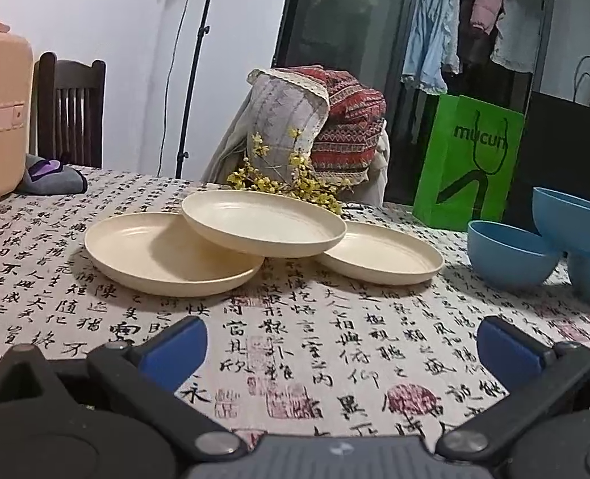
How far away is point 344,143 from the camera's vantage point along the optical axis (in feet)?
4.451

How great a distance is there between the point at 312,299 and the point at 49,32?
3.112 ft

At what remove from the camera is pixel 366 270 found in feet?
1.622

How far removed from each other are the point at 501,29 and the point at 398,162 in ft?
4.703

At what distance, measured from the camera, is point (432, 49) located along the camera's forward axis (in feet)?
8.876

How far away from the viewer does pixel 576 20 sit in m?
2.223

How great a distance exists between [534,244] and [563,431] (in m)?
0.629

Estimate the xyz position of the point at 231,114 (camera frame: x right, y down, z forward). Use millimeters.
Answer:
(-330, -629, 2091)

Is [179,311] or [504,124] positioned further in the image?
[504,124]

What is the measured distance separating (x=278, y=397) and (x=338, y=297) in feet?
0.641

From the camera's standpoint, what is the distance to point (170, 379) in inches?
4.52

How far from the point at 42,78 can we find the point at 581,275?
3.886ft

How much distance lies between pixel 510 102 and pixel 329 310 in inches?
139.30

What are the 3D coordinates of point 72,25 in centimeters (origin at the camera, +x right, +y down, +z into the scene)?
(-64.6, -58.2, 96.6)

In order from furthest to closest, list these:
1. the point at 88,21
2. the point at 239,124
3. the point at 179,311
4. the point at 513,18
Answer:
the point at 513,18 → the point at 239,124 → the point at 88,21 → the point at 179,311

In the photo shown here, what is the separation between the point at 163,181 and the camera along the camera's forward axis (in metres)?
0.835

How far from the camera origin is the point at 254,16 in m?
1.962

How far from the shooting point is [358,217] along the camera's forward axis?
2.728 feet

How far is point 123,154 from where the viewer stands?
1.791 metres

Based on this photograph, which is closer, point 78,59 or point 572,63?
point 78,59

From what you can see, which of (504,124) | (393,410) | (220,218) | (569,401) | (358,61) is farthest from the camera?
(358,61)

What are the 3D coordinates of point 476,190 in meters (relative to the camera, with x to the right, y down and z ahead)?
(0.381, -0.101, 0.837)
